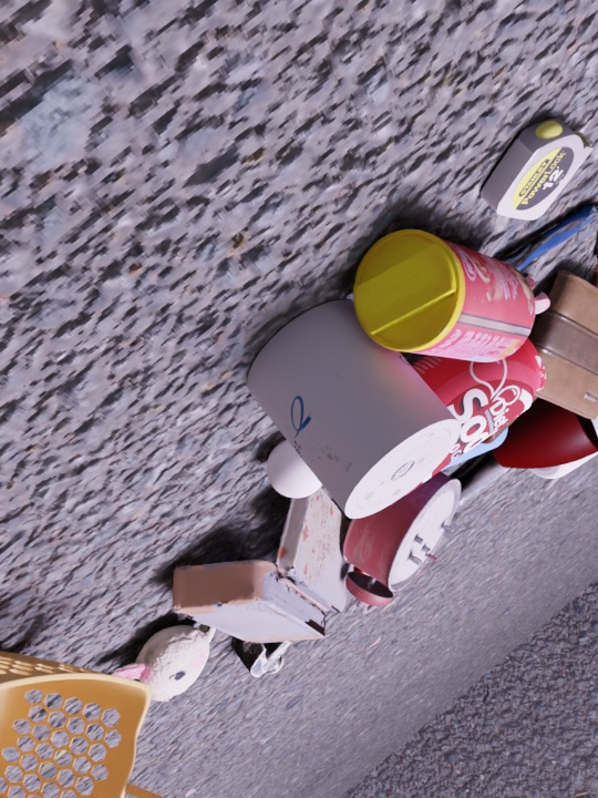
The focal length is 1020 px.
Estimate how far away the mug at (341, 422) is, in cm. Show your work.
Edge pixels: (286, 323), (415, 488)
Physical size ~ 12.5 cm
Size in the image = sqrt((415 - 286)**2 + (488 - 323)**2) = 209 px
Distance from the camera = focal length * physical size / size in the image = 1020 * 12.5 / 209 = 61.0 cm
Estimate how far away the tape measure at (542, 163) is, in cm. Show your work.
Edge pixels: (566, 124), (500, 215)
Physical size ~ 6.7 cm
Size in the image = sqrt((566 - 500)**2 + (215 - 124)**2) = 112 px
Distance from the camera = focal length * physical size / size in the image = 1020 * 6.7 / 112 = 61.0 cm
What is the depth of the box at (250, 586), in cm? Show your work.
Edge pixels: (172, 595), (349, 597)
Physical size ~ 14.3 cm
Size in the image = sqrt((349 - 172)**2 + (597 - 595)**2) = 177 px
Distance from the camera = focal length * physical size / size in the image = 1020 * 14.3 / 177 = 82.4 cm
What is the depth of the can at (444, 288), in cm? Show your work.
Edge pixels: (353, 300), (536, 300)
Physical size ~ 10.9 cm
Size in the image = 536 - 353 = 183 px
Distance from the camera = focal length * physical size / size in the image = 1020 * 10.9 / 183 = 60.8 cm
